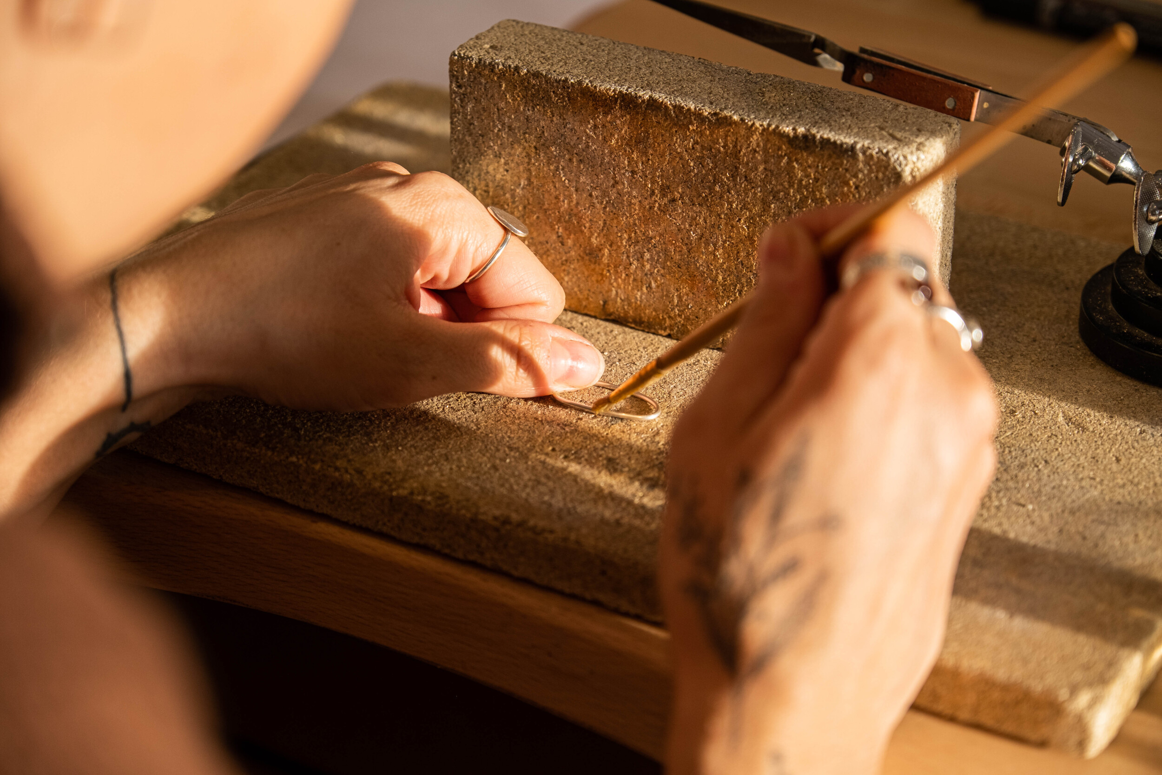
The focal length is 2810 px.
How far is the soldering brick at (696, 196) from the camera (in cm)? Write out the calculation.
Opposite edges: (455, 49), (946, 154)
True size ~ 21.5 cm
Apparent size = sqrt((946 - 455)**2 + (154 - 49)**2) = 502 px
Distance from the camera = focal length * true size / apparent size = 2810 * 21.5 / 502 = 120.3 cm
